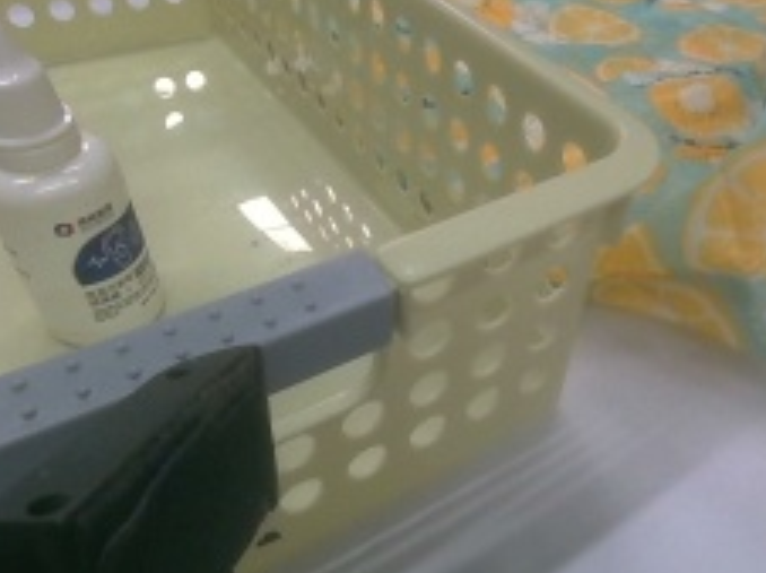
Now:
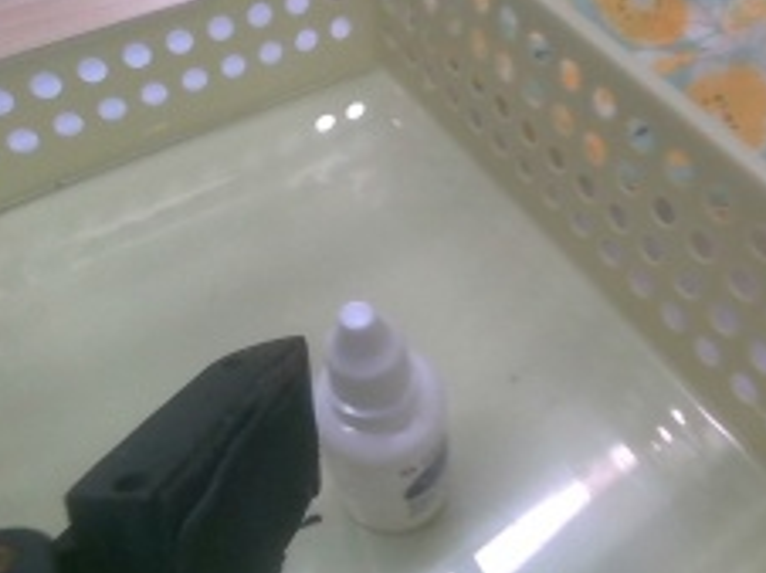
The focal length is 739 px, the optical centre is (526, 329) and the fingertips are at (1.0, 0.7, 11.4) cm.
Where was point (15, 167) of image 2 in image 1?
out of view
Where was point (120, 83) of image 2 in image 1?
out of view
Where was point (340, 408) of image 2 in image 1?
out of view
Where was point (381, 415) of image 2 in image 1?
[19, 145]
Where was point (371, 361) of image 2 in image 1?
out of view
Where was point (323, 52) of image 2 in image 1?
[156, 13]
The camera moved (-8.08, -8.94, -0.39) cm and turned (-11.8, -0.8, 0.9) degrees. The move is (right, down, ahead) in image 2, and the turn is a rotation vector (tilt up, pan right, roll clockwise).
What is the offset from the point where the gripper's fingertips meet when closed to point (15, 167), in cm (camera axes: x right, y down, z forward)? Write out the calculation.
Match in image 1: out of view, so can't triangulate
Depth: about 25.2 cm
Right of the camera: about -17.6 cm
Down from the camera: about -5.6 cm
From the fingertips = (right, down, depth) - fingertips = (-17.6, -5.6, 25.2) - (1.0, 0.7, 11.4) = (-18.6, -6.3, 13.8) cm
Is that point where the fingertips would close? no
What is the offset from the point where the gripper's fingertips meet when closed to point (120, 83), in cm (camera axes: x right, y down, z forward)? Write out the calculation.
Match in image 1: out of view, so can't triangulate
Depth: about 25.5 cm
Right of the camera: about -14.2 cm
Down from the camera: about -8.6 cm
From the fingertips = (right, down, depth) - fingertips = (-14.2, -8.6, 25.5) - (1.0, 0.7, 11.4) = (-15.2, -9.3, 14.1) cm
Is that point where the fingertips would close? no
